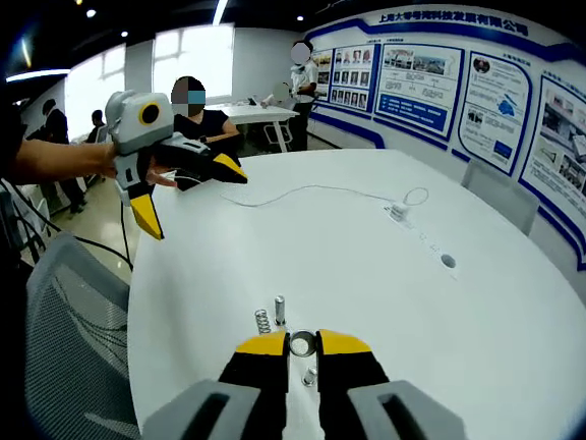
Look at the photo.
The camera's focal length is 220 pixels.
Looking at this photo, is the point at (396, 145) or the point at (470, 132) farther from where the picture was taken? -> Farther: the point at (396, 145)
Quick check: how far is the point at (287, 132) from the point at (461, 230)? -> It comes to 2.25 meters.
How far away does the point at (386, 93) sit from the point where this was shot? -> Looks like 2.21 meters.
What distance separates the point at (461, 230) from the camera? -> Maybe 0.46 meters.
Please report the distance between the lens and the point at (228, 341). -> It's roughly 0.23 meters from the lens.
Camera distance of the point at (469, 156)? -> It's 1.46 meters away.
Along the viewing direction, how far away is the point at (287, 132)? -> 2.38 meters.
